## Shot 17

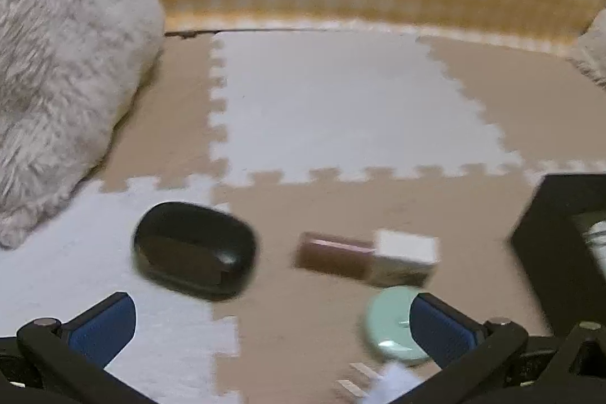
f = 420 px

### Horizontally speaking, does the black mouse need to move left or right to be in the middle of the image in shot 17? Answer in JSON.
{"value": "right"}

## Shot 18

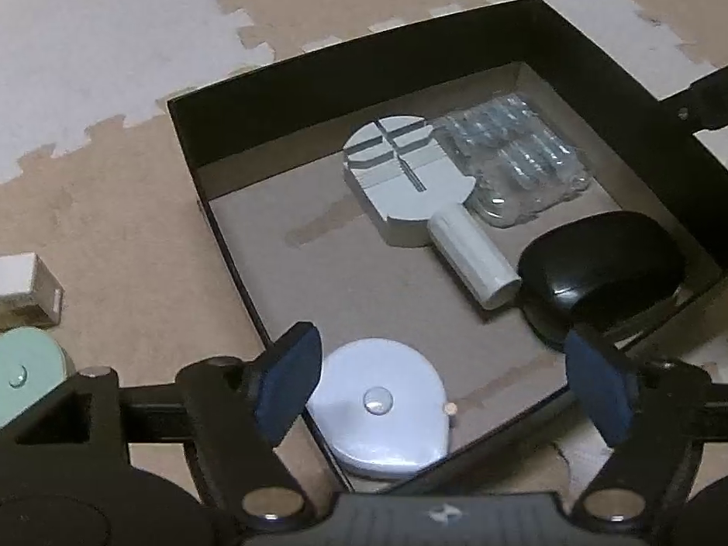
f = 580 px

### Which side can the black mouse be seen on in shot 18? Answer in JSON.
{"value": "right"}

